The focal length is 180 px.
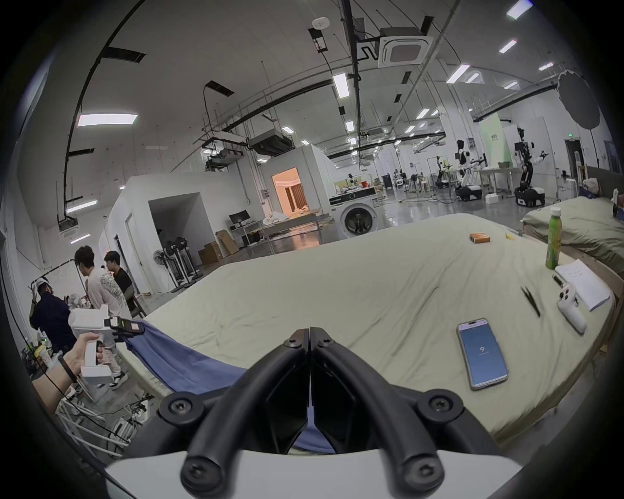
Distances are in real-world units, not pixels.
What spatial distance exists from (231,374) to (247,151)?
7.849 meters

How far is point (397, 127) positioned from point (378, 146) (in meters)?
1.835

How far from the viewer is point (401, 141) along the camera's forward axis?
7.187 m

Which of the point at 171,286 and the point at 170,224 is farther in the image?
the point at 170,224

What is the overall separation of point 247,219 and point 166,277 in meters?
3.621

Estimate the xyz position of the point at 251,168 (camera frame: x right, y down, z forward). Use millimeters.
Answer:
(-2408, -3254, 6650)

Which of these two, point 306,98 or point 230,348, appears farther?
point 306,98

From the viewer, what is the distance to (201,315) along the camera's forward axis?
0.703m

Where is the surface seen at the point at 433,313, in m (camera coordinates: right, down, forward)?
(0.285, 0.149, 0.359)

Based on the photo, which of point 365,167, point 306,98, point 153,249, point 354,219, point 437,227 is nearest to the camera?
point 437,227

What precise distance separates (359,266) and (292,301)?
0.312 meters

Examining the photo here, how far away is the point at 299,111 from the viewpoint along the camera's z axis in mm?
7067

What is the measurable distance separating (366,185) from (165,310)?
2.390 meters

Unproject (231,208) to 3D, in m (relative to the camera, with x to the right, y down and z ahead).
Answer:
(-3.040, -1.570, 6.466)

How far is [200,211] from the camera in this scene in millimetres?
5371

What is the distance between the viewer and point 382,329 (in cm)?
38.0

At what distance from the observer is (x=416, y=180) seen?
7.069 m

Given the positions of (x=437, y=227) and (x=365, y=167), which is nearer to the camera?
(x=437, y=227)

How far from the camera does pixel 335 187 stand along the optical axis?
8.131 meters

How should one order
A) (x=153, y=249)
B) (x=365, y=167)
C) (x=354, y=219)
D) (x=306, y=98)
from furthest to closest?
1. (x=365, y=167)
2. (x=306, y=98)
3. (x=153, y=249)
4. (x=354, y=219)

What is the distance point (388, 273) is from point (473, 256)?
13.02 inches

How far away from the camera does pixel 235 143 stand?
515.5 cm

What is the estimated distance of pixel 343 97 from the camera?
12.701 ft
